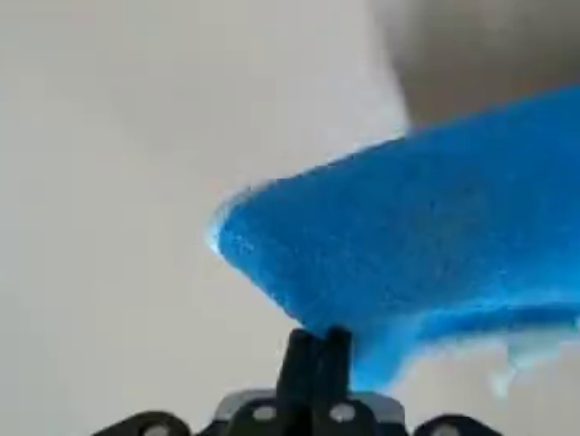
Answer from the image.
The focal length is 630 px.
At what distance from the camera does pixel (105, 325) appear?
357 mm.

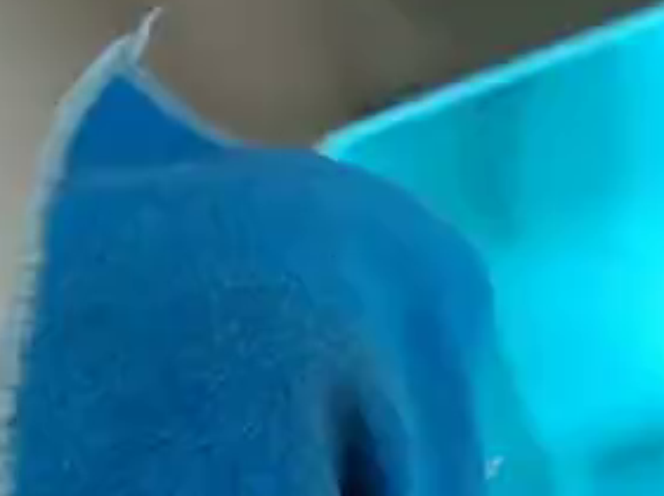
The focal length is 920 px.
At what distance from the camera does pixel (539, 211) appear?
435 mm.

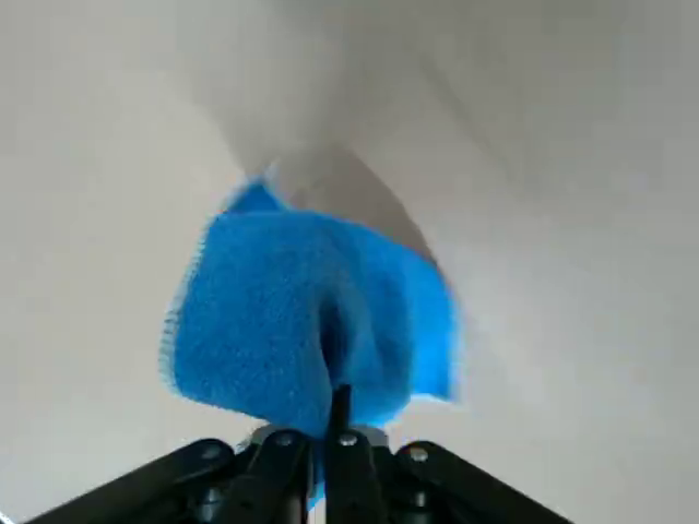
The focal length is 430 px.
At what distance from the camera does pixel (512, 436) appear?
319 mm.

